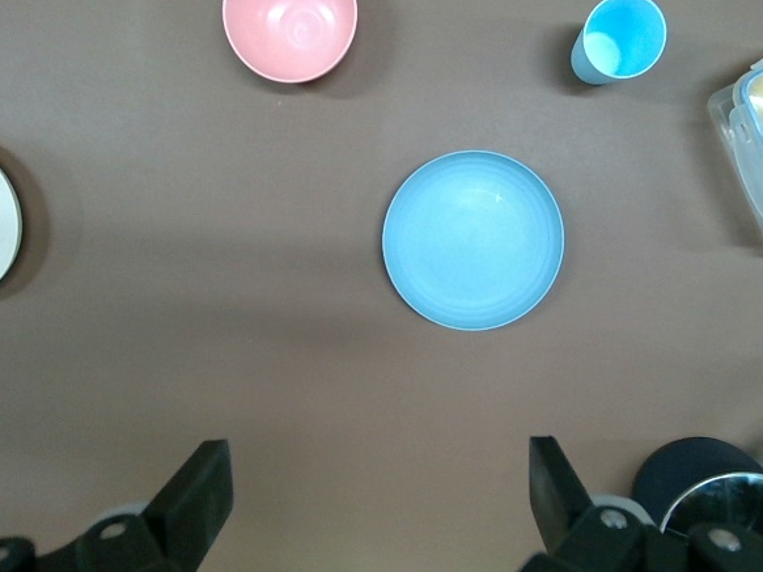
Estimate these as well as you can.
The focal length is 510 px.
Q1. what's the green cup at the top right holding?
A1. The cup is blue, and it looks empty.

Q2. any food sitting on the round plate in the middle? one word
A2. No

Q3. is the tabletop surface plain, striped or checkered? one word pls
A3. Plain

Q4. how far left-right is the blue plate at pixel (473, 240) relative to the hand
Use cm.
A4. right: 8.0

